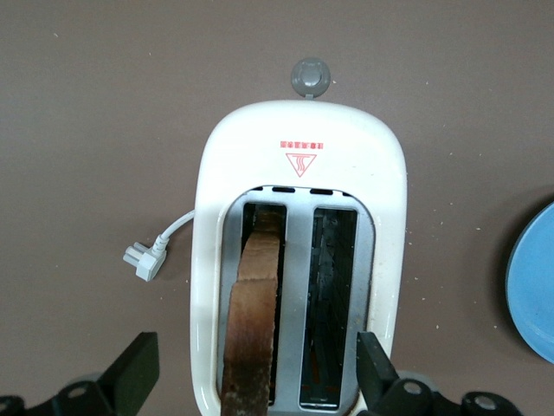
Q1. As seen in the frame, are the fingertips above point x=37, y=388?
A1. yes

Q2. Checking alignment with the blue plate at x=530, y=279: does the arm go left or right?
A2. right

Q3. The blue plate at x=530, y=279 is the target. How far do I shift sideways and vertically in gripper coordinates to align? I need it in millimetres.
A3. right by 274, down by 26

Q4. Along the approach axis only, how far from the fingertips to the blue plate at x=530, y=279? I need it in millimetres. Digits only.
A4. 186

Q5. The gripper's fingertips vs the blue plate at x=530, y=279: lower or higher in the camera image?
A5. lower

